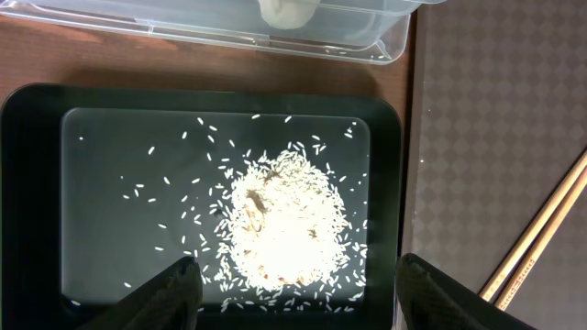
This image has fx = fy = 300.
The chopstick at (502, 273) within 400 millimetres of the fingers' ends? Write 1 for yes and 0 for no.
1
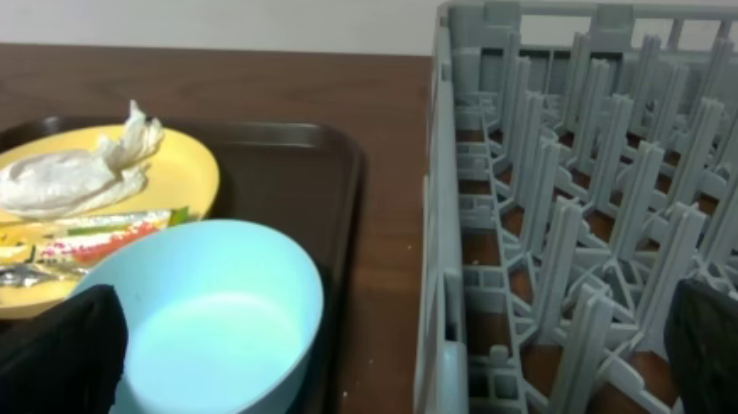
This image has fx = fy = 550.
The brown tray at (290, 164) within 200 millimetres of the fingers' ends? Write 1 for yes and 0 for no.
0
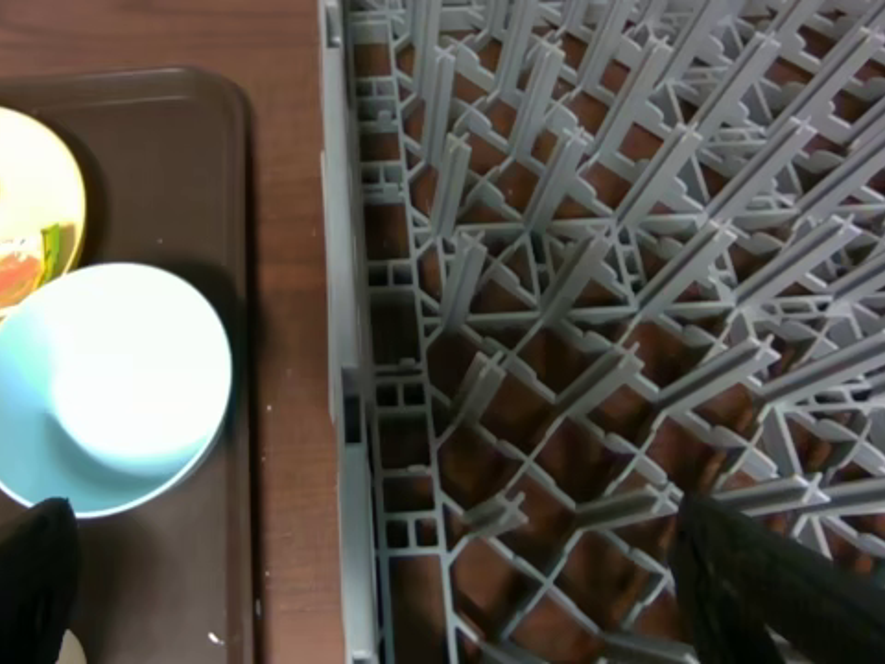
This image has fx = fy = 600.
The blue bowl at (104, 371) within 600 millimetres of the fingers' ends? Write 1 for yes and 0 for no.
1
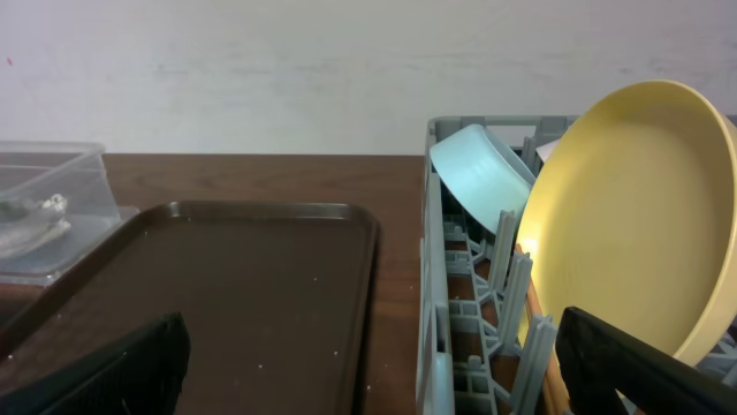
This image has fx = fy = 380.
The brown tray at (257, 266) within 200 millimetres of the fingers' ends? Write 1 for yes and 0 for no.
0
